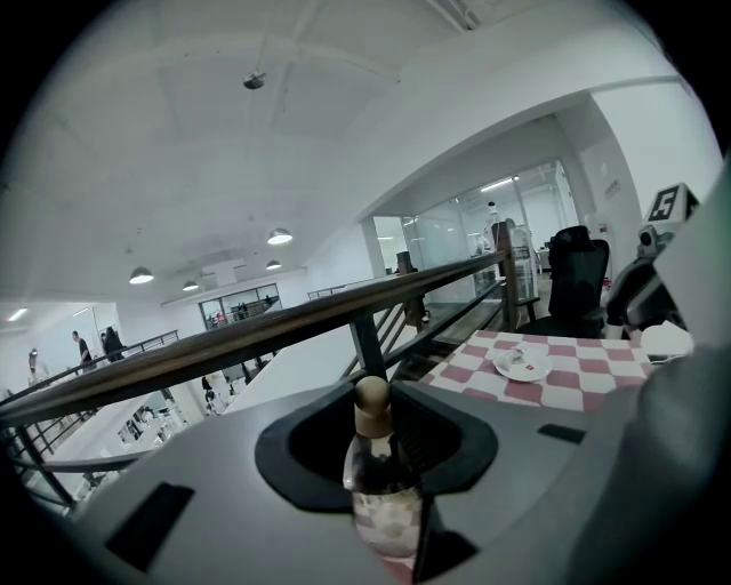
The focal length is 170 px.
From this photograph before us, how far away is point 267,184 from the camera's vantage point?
2838mm

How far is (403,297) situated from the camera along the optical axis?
0.519m

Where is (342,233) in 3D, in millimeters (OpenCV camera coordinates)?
(-597, -1390, 3744)

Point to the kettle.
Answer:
(383, 503)

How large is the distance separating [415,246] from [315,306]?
434.5cm

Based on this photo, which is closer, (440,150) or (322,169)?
(440,150)

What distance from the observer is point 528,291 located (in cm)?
265.0

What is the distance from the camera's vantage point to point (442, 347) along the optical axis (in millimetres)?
2178

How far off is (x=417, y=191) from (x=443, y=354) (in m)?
2.665

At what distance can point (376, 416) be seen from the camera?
9.6cm

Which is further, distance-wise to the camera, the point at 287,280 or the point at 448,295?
the point at 287,280

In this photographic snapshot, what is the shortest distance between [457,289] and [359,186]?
3.089 meters

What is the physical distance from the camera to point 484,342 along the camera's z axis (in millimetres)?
536

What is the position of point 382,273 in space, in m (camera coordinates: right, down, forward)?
(0.278, -0.441, 3.508)

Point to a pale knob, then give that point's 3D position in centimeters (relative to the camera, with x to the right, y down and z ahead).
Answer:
(371, 400), at (0.2, 6.4, 9.5)

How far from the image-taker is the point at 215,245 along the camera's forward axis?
379.5 centimetres

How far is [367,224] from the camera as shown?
131.30 inches

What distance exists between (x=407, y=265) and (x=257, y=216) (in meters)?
3.813

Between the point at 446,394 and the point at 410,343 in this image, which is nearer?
the point at 446,394
